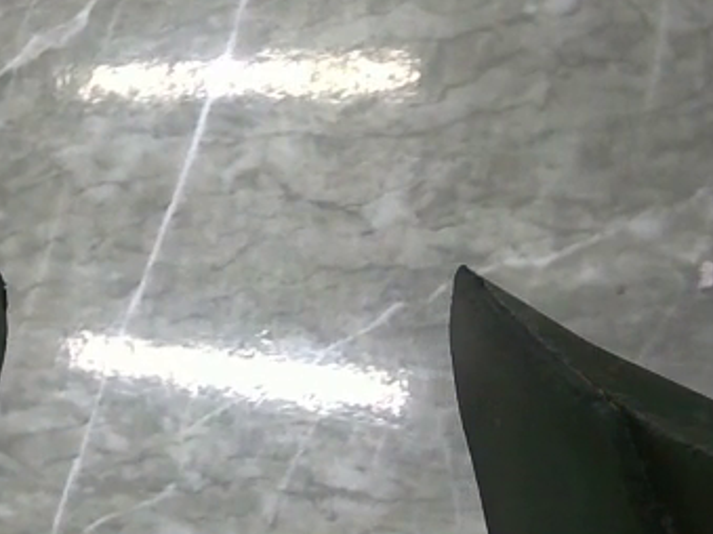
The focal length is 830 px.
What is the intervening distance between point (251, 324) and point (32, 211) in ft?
0.313

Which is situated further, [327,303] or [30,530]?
[30,530]

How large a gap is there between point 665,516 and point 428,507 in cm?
19.6

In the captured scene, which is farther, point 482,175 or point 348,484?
point 348,484

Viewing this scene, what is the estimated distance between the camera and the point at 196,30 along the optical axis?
0.265m

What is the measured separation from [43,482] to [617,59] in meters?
0.247

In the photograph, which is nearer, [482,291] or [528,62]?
[482,291]

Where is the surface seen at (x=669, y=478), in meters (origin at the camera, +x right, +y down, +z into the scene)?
(0.026, 0.018, 0.075)

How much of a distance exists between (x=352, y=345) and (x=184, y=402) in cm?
6.5

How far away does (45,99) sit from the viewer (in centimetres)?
28.6

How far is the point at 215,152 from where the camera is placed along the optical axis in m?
0.269

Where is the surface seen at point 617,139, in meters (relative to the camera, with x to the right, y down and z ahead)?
(0.070, -0.035, 0.234)

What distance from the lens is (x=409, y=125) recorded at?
0.249m

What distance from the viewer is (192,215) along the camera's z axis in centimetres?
27.4

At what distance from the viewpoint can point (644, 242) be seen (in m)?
0.236

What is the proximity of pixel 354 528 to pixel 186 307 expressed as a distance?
0.089 metres

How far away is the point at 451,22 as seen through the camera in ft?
0.793

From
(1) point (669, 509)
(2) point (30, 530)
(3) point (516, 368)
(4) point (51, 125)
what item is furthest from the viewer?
(2) point (30, 530)

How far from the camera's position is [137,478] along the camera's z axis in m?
0.295

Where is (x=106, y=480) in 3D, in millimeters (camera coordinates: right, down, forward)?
(-91, 78, 299)

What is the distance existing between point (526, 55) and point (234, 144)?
9.5 centimetres

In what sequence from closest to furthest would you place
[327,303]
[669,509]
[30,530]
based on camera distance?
[669,509] → [327,303] → [30,530]

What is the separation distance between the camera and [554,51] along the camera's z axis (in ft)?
0.770
